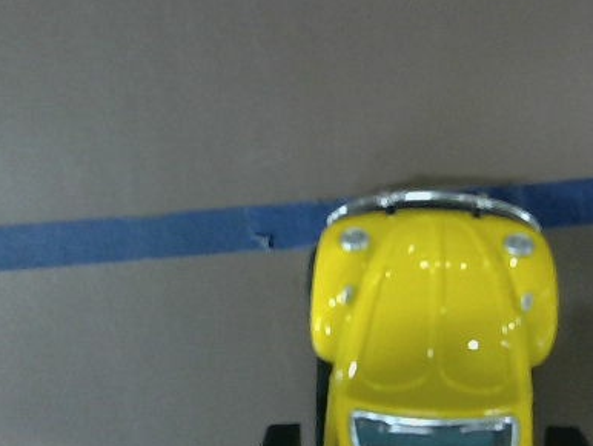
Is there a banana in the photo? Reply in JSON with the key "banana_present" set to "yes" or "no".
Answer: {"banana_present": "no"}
How far is point 223,119 from me, looking through this camera, in cm? Round it. Say it as you would aloud.
Answer: Sixteen centimetres
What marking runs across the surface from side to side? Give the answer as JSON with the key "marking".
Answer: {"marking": "a straight stripe like a strip of tape"}
Distance of point 238,220 from the lens, in cm? Round it. Say it as you would aloud.
Answer: Seventeen centimetres
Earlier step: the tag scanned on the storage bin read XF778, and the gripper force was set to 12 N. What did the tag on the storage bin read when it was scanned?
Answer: The tag on the storage bin read XF778.
Guess how far the car at 433,331 is from the lens. Give it in cm. Round it. Say it as you would aloud.
Answer: Fourteen centimetres
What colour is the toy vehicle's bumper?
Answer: Shiny silver
